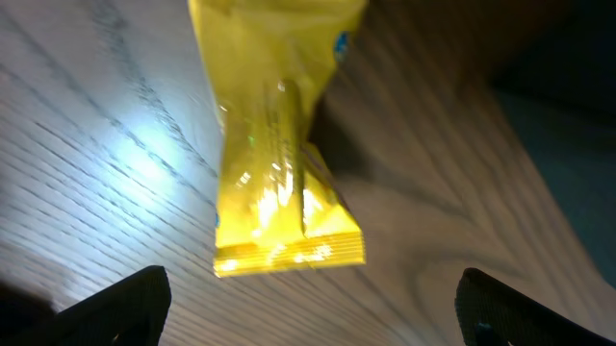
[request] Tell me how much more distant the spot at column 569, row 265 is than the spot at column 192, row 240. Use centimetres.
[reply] 5.7 centimeters
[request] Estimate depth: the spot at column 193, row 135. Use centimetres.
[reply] 13.9 centimeters
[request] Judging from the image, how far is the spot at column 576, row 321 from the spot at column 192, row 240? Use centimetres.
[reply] 31.2 centimeters
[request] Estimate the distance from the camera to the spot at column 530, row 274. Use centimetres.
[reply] 22.0 centimeters
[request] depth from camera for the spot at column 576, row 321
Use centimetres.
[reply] 25.9 centimeters
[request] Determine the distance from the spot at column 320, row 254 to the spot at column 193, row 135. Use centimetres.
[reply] 7.6 centimeters
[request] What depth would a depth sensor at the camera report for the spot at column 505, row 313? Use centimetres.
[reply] 7.0 centimeters
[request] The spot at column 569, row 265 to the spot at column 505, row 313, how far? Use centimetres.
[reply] 21.0 centimeters
